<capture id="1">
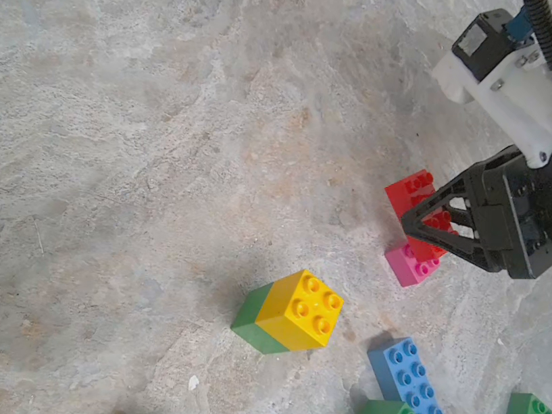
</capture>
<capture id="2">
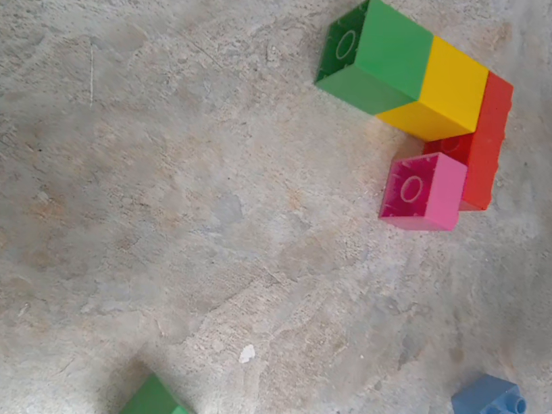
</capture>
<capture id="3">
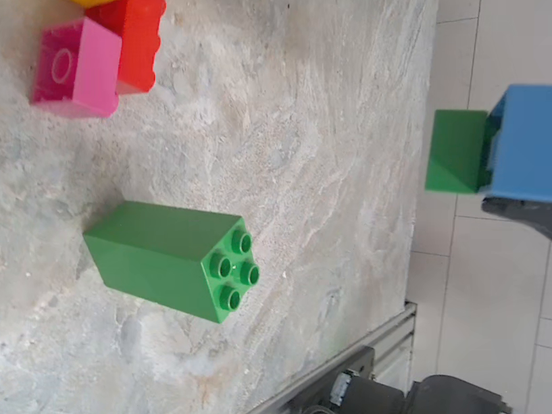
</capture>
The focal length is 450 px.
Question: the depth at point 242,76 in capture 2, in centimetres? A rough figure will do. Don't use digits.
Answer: Twenty-one centimetres

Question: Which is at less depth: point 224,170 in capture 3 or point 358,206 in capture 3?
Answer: Point 224,170 in capture 3

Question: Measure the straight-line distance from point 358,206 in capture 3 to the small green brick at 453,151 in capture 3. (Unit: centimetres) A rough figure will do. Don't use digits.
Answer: Thirty-one centimetres

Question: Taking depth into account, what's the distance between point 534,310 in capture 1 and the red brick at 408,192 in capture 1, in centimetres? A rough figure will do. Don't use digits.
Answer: Nineteen centimetres

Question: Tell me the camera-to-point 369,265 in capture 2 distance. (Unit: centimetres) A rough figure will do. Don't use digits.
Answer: Twenty-four centimetres

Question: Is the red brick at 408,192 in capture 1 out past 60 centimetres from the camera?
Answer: Nope

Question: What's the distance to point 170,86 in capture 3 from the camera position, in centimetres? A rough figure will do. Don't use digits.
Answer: Twenty-five centimetres

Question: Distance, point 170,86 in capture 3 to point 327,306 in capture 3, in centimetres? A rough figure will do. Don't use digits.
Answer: Twenty-eight centimetres

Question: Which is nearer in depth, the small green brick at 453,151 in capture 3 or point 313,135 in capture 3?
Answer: The small green brick at 453,151 in capture 3

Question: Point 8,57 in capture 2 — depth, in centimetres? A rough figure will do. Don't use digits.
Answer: Sixteen centimetres

